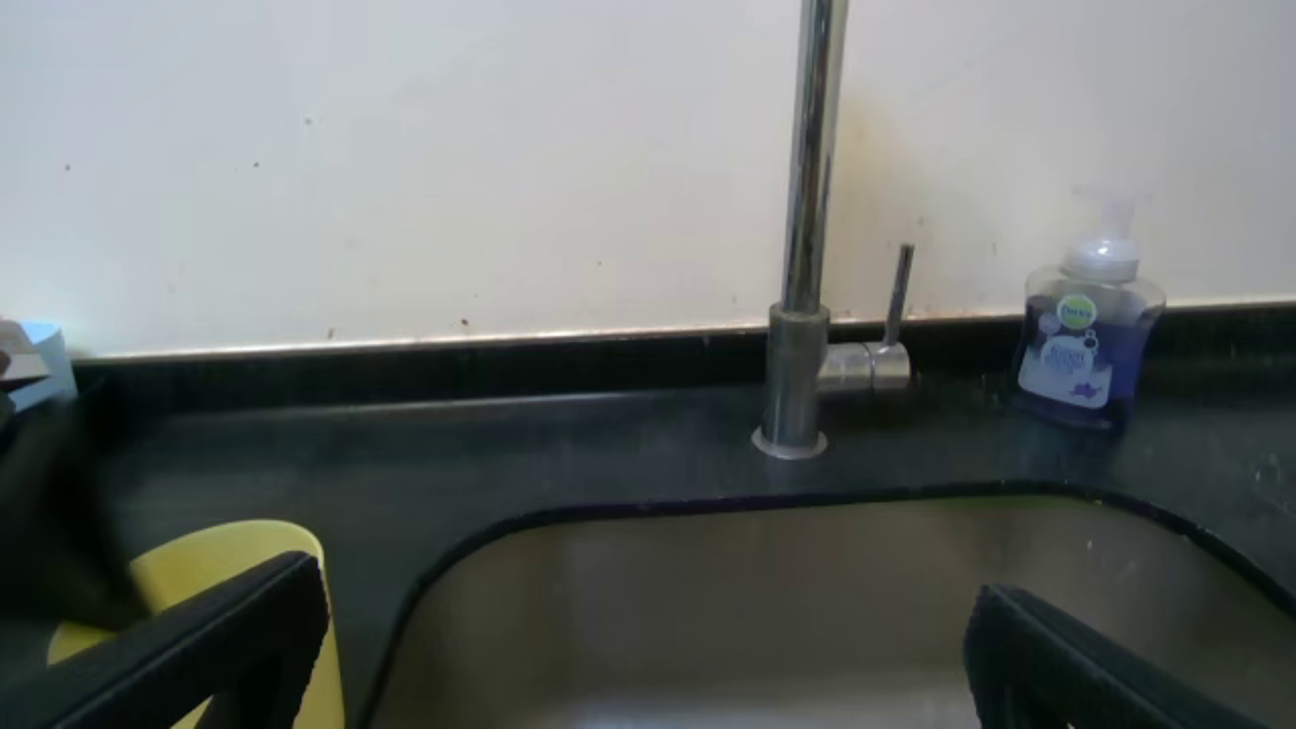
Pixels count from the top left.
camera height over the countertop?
approximately 24.7 cm

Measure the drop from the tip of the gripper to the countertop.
approximately 17.1 cm

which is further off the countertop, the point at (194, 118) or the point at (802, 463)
the point at (194, 118)

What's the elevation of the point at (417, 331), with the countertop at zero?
approximately 5.3 cm

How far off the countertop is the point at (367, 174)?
approximately 16.6 cm

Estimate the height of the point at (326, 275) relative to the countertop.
approximately 9.8 cm

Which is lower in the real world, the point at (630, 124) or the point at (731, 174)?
the point at (731, 174)

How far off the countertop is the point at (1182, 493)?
approximately 0.0 cm

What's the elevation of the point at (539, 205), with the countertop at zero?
approximately 14.1 cm

